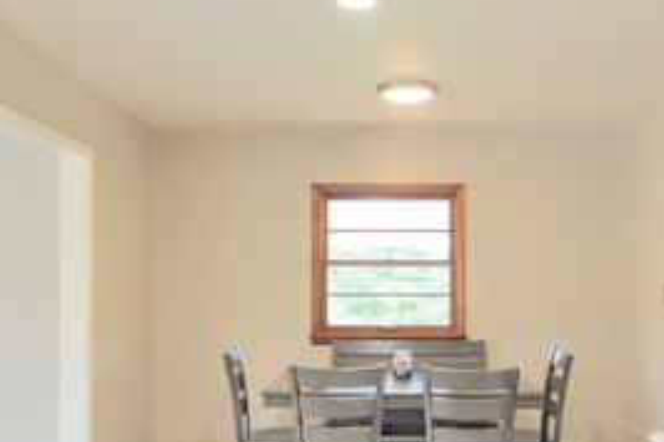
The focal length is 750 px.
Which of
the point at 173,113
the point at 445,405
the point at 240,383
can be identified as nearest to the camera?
the point at 445,405

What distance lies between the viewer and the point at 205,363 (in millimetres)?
4981

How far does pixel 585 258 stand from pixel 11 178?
139 inches

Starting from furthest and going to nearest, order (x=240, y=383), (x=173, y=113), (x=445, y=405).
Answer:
(x=173, y=113)
(x=240, y=383)
(x=445, y=405)

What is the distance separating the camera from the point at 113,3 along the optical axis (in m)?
2.88

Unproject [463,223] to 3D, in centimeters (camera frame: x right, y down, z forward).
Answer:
(88, 3, 494)

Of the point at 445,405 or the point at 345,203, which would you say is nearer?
the point at 445,405

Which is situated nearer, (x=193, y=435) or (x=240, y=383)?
(x=240, y=383)

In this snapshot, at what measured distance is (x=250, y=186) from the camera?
5.07 metres

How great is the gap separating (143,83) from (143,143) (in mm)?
1022

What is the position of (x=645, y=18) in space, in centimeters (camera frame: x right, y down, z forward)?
(120, -76, 286)

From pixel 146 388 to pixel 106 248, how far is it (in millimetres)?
1083

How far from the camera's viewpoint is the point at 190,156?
16.8ft

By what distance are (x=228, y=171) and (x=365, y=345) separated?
1467mm

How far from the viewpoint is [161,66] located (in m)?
3.65

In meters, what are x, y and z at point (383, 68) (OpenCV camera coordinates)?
(0.25, -0.70, 3.60)

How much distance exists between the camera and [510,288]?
4.87 metres

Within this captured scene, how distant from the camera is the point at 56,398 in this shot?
4290mm

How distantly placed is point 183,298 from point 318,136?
1.39 metres

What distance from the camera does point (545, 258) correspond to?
4.88 m

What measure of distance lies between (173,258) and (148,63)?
69.7 inches

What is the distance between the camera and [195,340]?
501cm

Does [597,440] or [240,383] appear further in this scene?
[597,440]
